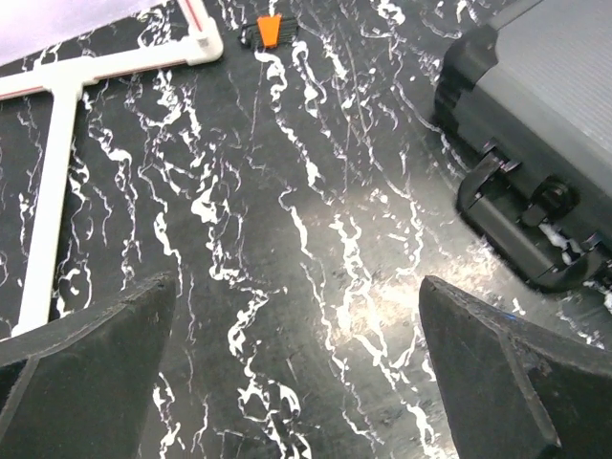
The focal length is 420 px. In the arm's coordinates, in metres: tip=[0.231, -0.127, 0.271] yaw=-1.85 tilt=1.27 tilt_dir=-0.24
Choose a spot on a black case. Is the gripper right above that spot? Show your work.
Black case: pixel (576, 88)
Going straight down, the gripper lands at: (331, 358)
Offset right in the image: about 0.215 m
Offset up in the image: about 0.204 m
Image right, in the arm's axes = (cos(yaw), sin(yaw)) = (cos(-1.85), sin(-1.85)) = (-0.276, -0.961)
Image up, in the arm's axes = (-sin(yaw), cos(yaw)) = (0.961, -0.276)
Move = offset right * image right + offset up * image up = 0.215 * (-0.276, -0.961) + 0.204 * (0.961, -0.276) = (0.137, -0.263) m
Goal = tip + move = (0.231, -0.127) + (0.137, -0.263) = (0.368, -0.390) m
Distance to move = sqrt(0.137^2 + (-0.263)^2) = 0.297 m
Lined up (within 0.02 m)? 0.297 >= 0.02, so no
